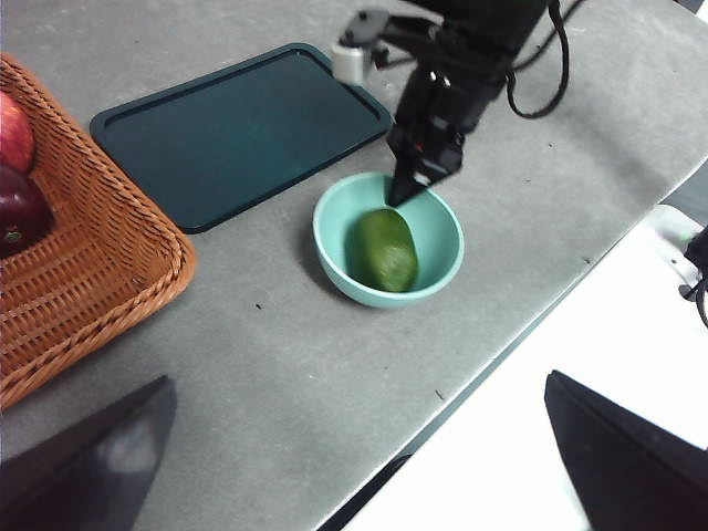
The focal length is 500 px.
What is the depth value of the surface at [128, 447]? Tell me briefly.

Roughly 10.1 cm from the viewpoint.

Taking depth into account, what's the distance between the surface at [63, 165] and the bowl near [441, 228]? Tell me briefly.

31.0 cm or so.

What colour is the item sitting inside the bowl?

The item in the bowl is green.

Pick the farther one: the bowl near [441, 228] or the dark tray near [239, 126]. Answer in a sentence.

The dark tray lies farther out.

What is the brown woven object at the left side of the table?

It is a wicker-style basket.

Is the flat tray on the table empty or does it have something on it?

Empty

